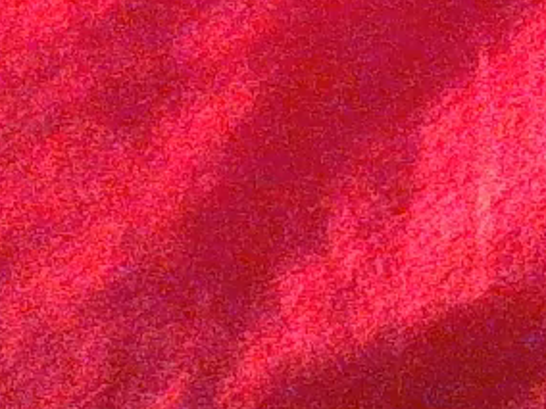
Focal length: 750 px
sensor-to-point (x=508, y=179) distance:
113 mm.
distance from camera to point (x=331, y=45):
123 mm.
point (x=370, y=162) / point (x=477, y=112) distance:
18 mm.
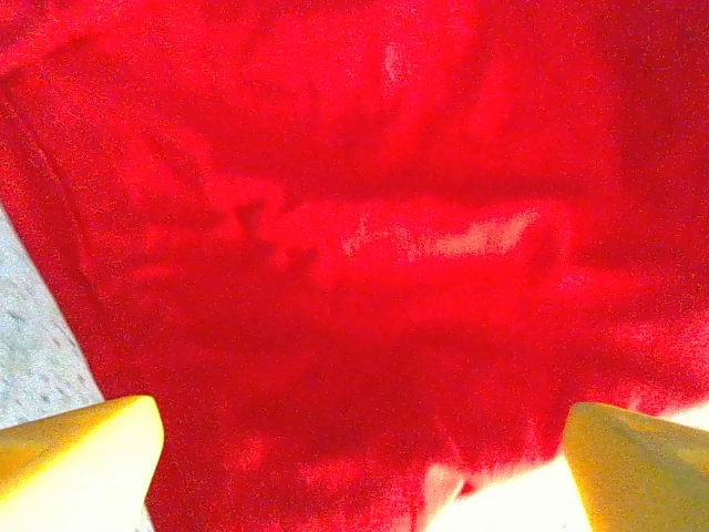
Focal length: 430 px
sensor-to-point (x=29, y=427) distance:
76 mm.
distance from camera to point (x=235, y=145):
200 mm.
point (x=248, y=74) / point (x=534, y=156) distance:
141 mm.
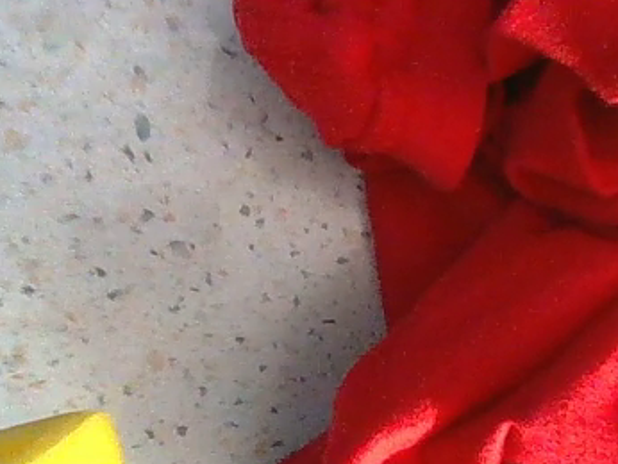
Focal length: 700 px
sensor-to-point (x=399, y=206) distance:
165 mm.
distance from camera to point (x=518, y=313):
122 mm.
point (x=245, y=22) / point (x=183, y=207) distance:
48 mm.
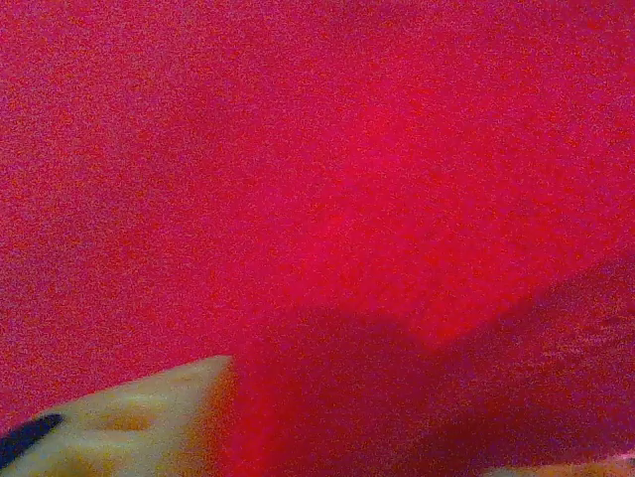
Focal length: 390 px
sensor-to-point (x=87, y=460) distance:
61 mm.
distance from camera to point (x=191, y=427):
67 mm.
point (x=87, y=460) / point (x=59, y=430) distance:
7 mm.
